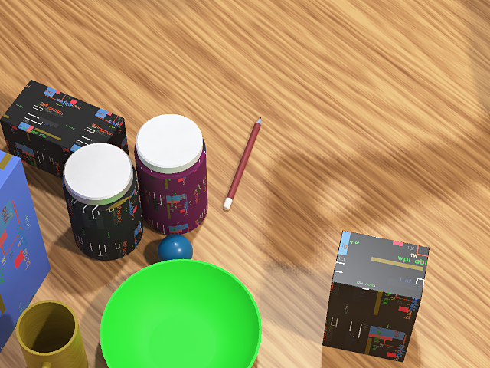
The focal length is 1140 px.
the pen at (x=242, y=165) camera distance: 1.45 meters
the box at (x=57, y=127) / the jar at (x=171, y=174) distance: 0.19 meters
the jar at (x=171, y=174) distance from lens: 1.29 meters
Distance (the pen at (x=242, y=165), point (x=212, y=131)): 0.07 meters
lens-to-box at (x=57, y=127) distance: 1.39 meters
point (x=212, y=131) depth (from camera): 1.49 meters
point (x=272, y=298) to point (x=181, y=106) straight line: 0.31 meters
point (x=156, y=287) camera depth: 1.33 meters
